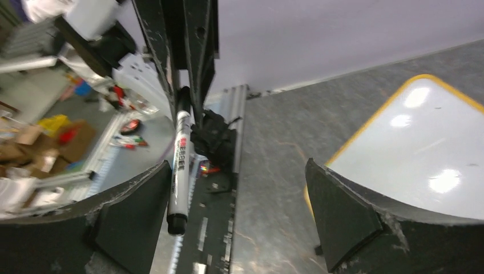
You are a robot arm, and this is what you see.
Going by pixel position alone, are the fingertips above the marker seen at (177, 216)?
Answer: Yes.
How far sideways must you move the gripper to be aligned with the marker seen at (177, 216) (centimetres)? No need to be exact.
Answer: Left: 3 cm.
